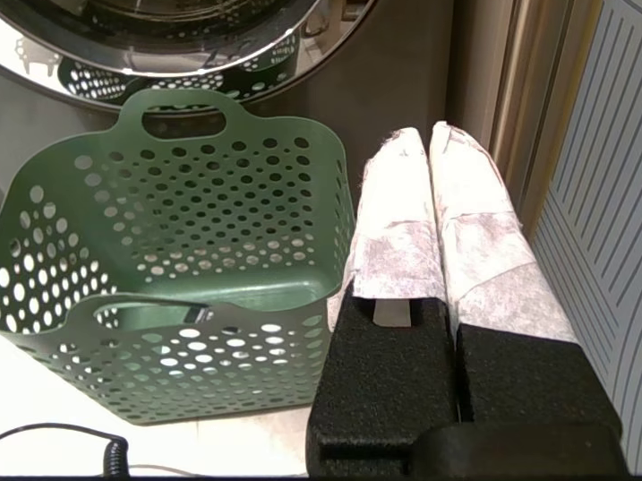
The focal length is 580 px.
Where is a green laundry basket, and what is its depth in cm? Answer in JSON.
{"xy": [156, 280], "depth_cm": 86.7}
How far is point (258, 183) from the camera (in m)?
0.776
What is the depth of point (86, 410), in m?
0.767
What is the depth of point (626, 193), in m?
0.353
